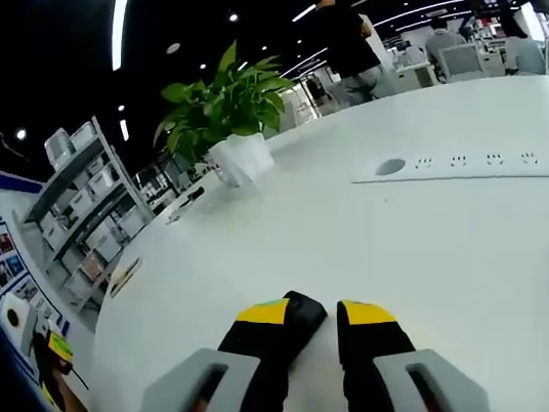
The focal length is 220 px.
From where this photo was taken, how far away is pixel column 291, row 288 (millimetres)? Approx. 160 mm
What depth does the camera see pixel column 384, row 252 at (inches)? Approx. 5.1 in
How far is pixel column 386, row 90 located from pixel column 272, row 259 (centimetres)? Approx. 167.0 cm
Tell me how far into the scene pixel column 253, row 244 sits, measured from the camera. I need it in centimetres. Approx. 26.0 cm
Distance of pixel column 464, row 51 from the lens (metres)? Approx. 0.994 m
